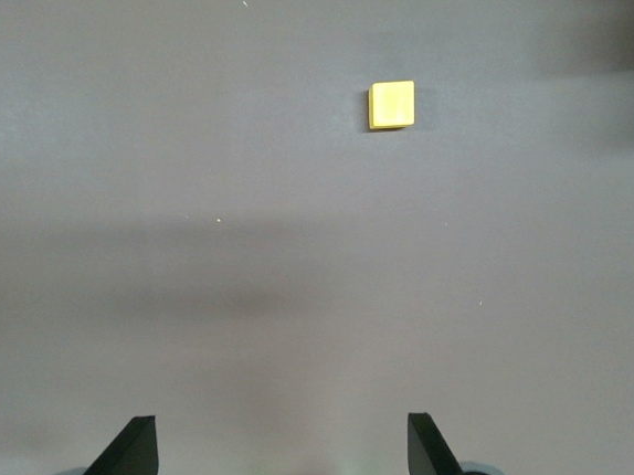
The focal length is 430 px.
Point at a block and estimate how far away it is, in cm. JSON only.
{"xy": [390, 105], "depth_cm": 51.2}
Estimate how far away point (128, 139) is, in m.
0.570
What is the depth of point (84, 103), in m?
0.560
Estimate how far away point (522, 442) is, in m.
0.666
